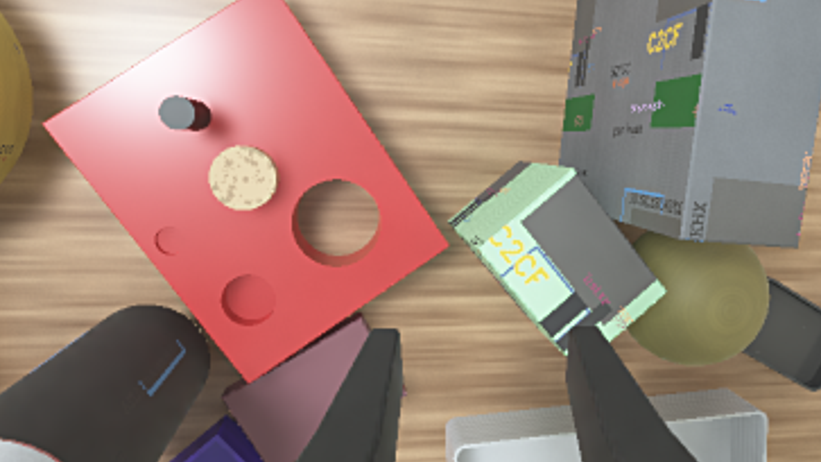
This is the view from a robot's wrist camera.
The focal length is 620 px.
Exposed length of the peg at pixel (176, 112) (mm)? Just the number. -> 27
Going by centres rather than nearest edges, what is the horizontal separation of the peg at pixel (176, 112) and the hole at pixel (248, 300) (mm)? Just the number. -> 79
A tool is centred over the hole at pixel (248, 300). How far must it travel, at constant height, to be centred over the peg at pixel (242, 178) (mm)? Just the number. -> 52
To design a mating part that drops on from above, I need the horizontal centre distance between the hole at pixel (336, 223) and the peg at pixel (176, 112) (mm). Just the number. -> 71
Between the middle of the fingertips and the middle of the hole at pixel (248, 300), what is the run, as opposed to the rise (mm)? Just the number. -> 76
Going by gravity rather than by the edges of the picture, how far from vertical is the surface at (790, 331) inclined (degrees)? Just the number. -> 90
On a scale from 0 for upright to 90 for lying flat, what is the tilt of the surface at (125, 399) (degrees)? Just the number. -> 0
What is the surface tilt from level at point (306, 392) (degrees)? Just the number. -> 0
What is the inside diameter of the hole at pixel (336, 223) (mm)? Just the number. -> 38
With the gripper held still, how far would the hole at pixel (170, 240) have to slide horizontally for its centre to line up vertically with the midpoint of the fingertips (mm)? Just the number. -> 103
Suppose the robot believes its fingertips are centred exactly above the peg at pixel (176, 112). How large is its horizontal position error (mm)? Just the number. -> 107
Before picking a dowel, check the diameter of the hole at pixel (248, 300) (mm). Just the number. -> 22
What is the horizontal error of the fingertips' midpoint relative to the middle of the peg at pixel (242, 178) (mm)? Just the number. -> 79
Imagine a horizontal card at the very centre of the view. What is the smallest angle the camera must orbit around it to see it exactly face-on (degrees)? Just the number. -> 10
